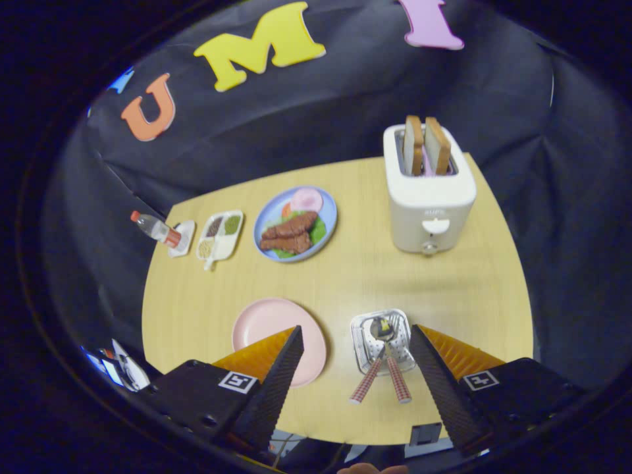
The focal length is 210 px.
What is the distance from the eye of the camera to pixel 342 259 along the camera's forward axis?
0.415m

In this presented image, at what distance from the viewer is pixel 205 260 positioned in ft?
1.718

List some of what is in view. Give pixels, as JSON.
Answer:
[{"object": "wire cutlery holder", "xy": [361, 329]}]

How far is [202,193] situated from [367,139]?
73.1 cm

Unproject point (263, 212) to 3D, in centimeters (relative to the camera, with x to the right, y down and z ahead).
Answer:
(-13.4, -6.8, 51.7)

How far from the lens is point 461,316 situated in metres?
0.271

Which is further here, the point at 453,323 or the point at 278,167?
the point at 278,167

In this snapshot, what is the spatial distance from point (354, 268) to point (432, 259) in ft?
0.489

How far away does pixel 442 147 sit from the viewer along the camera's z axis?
0.228 m

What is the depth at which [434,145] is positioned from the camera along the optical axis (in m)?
0.250

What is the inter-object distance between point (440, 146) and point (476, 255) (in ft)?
0.812

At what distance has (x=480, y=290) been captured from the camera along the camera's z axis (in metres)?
0.279

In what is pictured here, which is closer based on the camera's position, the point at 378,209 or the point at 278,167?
the point at 378,209

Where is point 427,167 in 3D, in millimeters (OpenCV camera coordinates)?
(170, -128, 283)

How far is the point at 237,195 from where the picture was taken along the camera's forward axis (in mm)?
650

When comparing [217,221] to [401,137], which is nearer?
[401,137]

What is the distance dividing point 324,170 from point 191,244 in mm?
499

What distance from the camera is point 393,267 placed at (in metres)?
0.369
